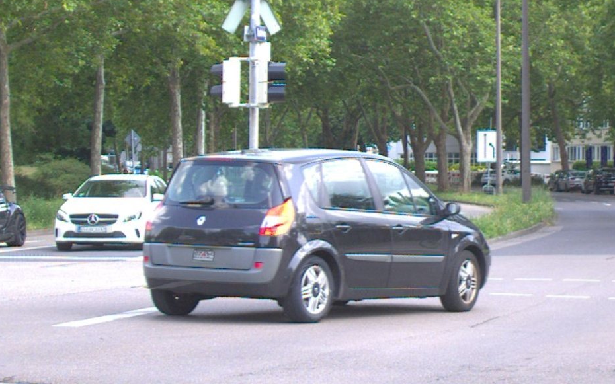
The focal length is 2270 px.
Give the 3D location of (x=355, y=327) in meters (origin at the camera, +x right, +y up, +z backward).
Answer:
(0.43, -1.20, -20.16)

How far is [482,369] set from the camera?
16168 millimetres

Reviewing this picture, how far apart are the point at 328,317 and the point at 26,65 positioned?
43.4 meters

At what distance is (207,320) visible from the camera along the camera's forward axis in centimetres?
2092

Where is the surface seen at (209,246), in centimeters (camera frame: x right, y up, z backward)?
(-88, -48, -2031)

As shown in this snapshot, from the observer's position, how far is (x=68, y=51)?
66337 millimetres

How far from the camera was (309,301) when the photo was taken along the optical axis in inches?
805

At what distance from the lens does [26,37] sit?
210ft

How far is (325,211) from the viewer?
20515 millimetres

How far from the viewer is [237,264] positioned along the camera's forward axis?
20.0m

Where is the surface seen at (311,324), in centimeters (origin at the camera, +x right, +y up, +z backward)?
(3, -118, -2041)

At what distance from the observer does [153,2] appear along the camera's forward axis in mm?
64842

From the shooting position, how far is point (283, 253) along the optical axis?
66.3 ft
